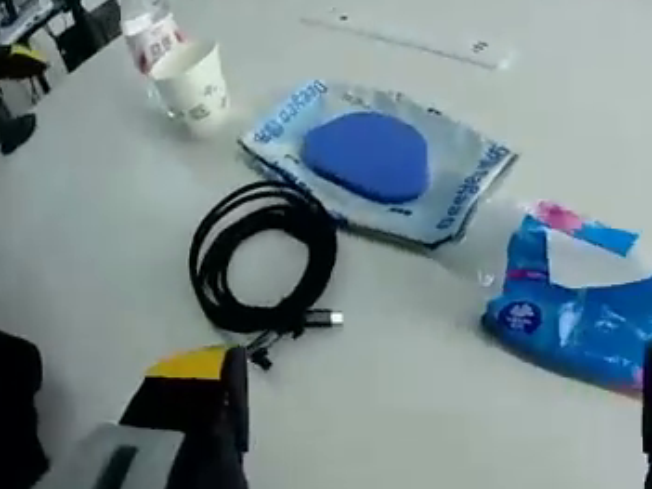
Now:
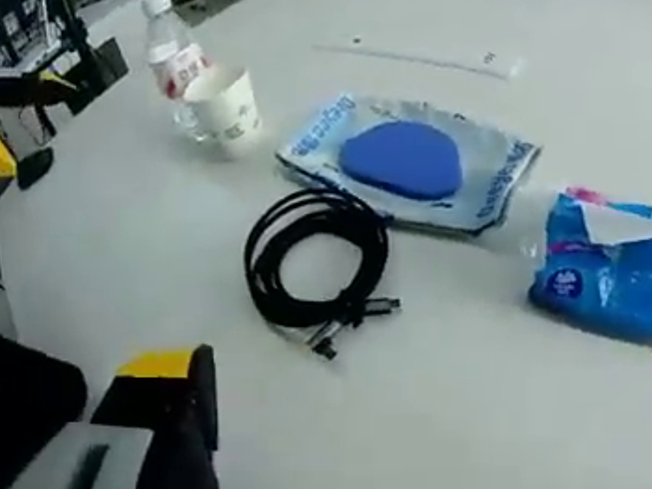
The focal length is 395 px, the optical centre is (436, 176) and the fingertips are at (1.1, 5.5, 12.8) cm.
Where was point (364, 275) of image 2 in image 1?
[308, 281]
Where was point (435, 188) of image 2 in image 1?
[397, 191]
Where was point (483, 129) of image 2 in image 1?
[459, 126]
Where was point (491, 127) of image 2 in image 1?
[466, 126]
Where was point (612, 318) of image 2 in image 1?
[571, 359]
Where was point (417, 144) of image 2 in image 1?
[384, 138]
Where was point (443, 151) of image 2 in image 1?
[411, 149]
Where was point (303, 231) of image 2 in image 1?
[255, 226]
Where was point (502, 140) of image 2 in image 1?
[477, 142]
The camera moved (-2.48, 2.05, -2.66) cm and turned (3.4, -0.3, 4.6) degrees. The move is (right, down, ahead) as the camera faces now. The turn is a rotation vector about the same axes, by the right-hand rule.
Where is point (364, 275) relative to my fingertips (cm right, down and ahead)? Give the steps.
In image 1: (308, 281)
Lens distortion: too large to triangulate
Depth by eye ≈ 25.1 cm
Right of the camera ≈ -4.8 cm
Down from the camera ≈ 6.5 cm
Offset = (right, down, depth) − fingertips = (-4.8, 6.5, 25.1) − (1.1, 5.5, 12.8) = (-5.9, 1.0, 12.3) cm
Would closing now pinch that exact spot? no
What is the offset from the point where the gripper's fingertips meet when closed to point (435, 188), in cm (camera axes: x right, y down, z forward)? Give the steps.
In image 1: (397, 191)
Lens distortion: small
Corrected for the turn = (397, 191) rotated by (-3.4, 0.3, -4.6) degrees = (401, 218)
Parallax in x = 401 − 435 = -34 px
Pixels from centre = 401 − 436 = -35 px
Depth = (focal length × move right − pixels from centre × move ahead) ÷ parallax = (395 × (-2.48) − (-35) × (-2.66)) ÷ (-34) = (-979.6 − 93.1) ÷ (-34) = -1072.7 ÷ (-34) = 31.6 cm
Right of the camera = (x − centre x) × depth ÷ focal length = (435 − 436) × 31.6 ÷ 395 = -0.1 cm
Down from the camera = (y − centre y) × depth ÷ focal length = (188 − 176) × 31.6 ÷ 395 = 1.0 cm
Offset = (right, down, depth) − fingertips = (-0.1, 1.0, 31.6) − (1.1, 5.5, 12.8) = (-1.2, -4.5, 18.8) cm
Would closing now pinch that exact spot? no
